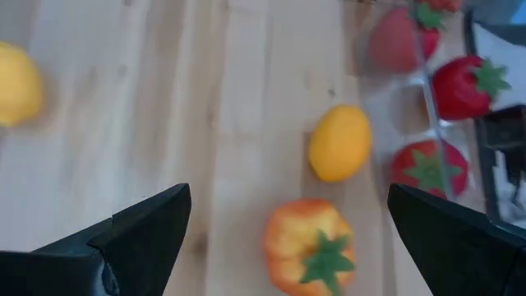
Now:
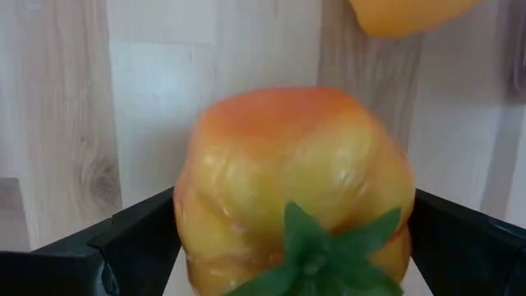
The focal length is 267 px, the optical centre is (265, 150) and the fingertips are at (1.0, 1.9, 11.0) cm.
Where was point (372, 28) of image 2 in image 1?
[324, 177]
